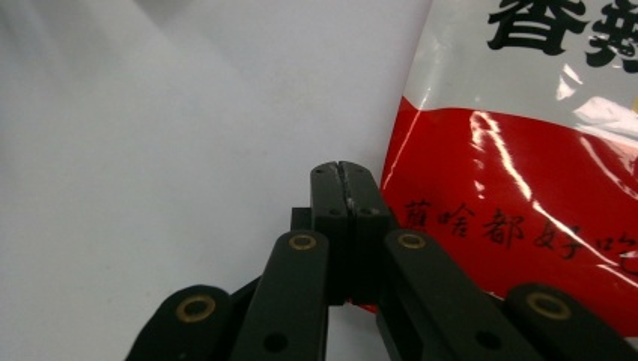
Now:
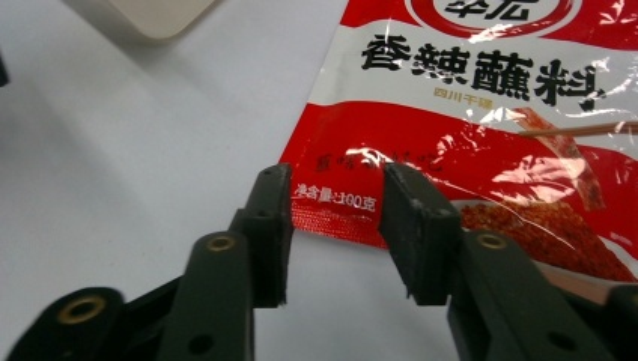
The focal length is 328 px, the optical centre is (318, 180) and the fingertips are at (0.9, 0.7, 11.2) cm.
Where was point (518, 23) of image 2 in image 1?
out of view
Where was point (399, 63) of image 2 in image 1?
[562, 40]
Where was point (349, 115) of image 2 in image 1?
[461, 133]
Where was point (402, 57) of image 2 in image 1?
[569, 28]
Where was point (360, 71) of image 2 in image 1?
[485, 52]
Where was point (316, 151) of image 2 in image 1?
[404, 191]
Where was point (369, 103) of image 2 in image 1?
[499, 115]
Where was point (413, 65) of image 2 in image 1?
[589, 44]
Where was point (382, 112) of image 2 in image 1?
[524, 136]
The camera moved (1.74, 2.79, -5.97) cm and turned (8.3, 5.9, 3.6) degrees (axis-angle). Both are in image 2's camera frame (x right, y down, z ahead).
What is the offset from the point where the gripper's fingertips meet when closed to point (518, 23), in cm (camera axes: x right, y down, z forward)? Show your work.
Match in image 1: out of view, so can't triangulate
Depth: about 16.8 cm
Right of the camera: about 10.4 cm
Down from the camera: about -8.1 cm
Offset = (right, down, depth) - fingertips = (10.4, -8.1, 16.8) - (0.9, 0.7, 11.2) = (9.5, -8.8, 5.6) cm
If I closed now, would that point be between the fingertips? no
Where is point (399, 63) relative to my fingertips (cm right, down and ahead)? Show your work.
Match in image 1: (562, 40)
Lens distortion: small
Corrected for the turn = (562, 40) rotated by (-8.3, -5.9, -3.6) degrees = (496, 88)
Disparity in x = 496 - 399 = 97 px
Pixels from centre = 496 - 318 = 178 px
Depth = (focal length * move right - pixels from centre * move ahead) / disparity = (328 * 1.74 - 178 * (-5.97)) / 97 = (570.72 - (-1062.66)) / 97 = 1633.38 / 97 = 16.8 cm
Right of the camera = (x - centre x) * depth / focal length = (399 - 318) * 16.8 / 328 = 4.1 cm
Down from the camera = (y - centre y) * depth / focal length = (63 - 180) * 16.8 / 328 = -6.0 cm
Offset = (right, down, depth) - fingertips = (4.1, -6.0, 16.8) - (0.9, 0.7, 11.2) = (3.2, -6.7, 5.6) cm
If I closed now, would that point be between the fingertips? no
